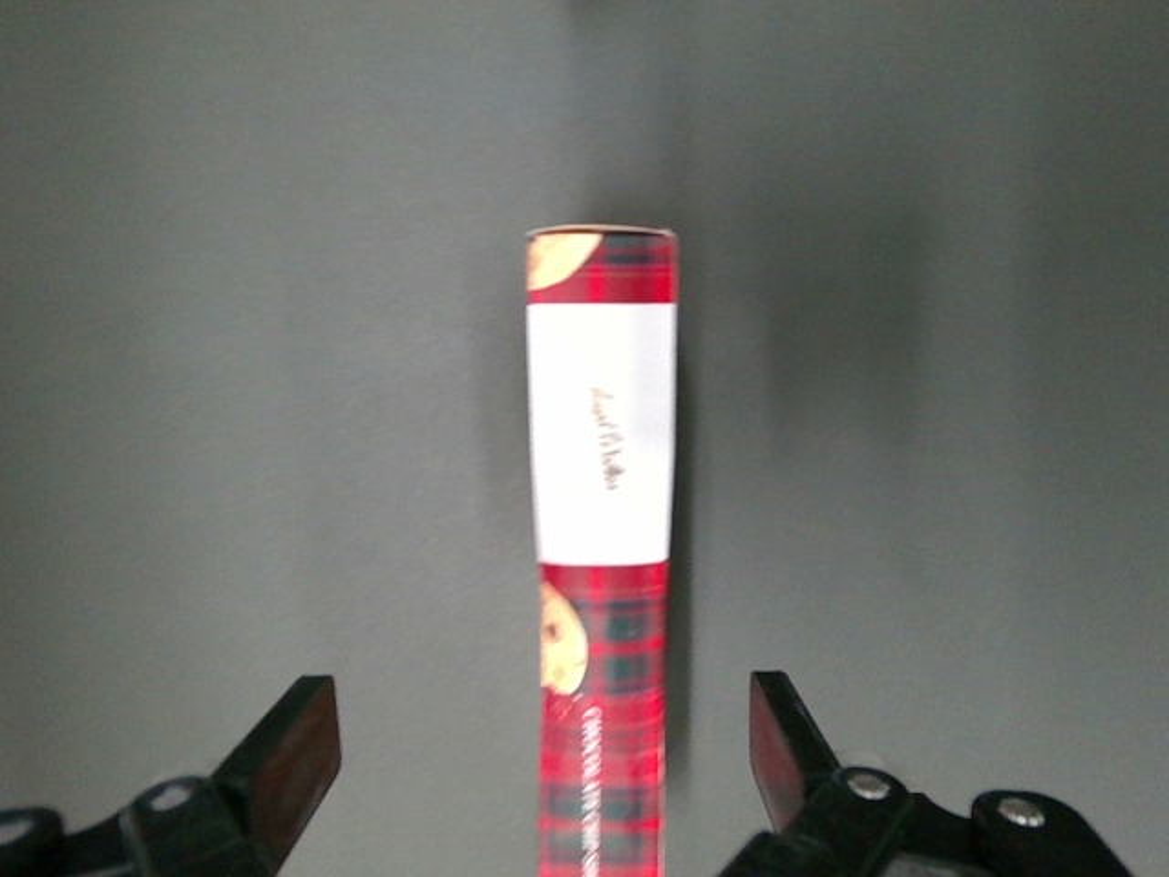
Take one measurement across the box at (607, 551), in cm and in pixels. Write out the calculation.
True span ~ 3.8 cm
Endpoints: (537, 551), (669, 551)
Span in the image = 669 - 537 = 132 px
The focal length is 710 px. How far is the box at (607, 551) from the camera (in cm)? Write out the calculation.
Depth = focal length * true span / span in the image = 710 * 3.8 / 132 = 20.4 cm
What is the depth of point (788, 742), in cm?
11.6
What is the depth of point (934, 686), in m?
0.293
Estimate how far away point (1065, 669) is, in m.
0.289
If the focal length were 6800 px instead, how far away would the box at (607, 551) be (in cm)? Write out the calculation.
Depth = focal length * true span / span in the image = 6800 * 3.8 / 132 = 195.8 cm
